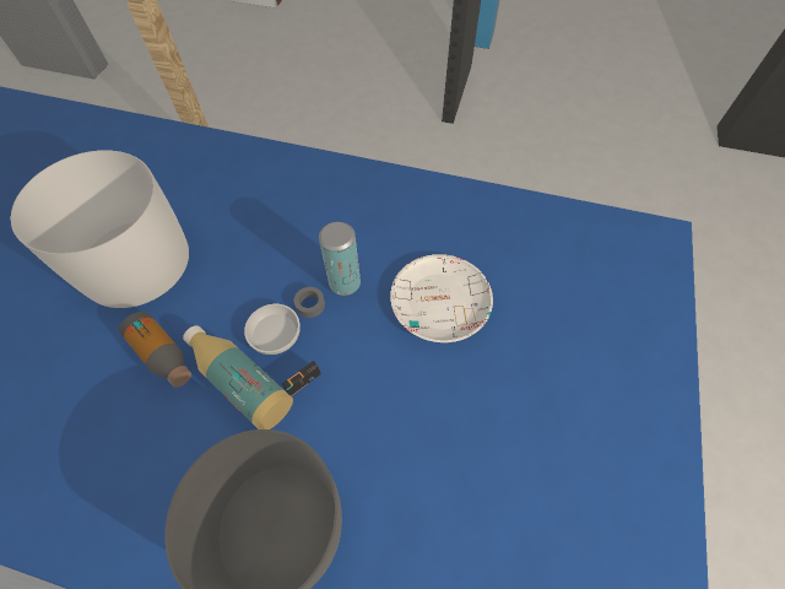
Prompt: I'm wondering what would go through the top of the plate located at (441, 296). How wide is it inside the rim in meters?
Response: 0.16 metres

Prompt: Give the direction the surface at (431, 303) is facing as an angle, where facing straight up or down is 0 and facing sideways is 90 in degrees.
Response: 0 deg

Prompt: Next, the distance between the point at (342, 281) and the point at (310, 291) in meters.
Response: 0.06 metres

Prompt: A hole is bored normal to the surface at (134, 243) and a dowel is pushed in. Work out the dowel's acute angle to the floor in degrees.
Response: 0 deg

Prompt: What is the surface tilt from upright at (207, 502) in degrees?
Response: 5 deg

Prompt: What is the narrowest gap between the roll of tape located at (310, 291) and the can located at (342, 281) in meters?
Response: 0.02 metres

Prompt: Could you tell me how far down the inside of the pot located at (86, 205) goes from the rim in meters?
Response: 0.16 metres

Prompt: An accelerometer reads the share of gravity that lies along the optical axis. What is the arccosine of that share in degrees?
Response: 31 deg

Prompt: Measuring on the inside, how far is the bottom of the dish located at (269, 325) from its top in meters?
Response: 0.02 metres

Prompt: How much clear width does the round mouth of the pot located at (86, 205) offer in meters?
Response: 0.20 metres

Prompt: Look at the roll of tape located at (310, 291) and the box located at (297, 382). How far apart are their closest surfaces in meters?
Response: 0.09 metres

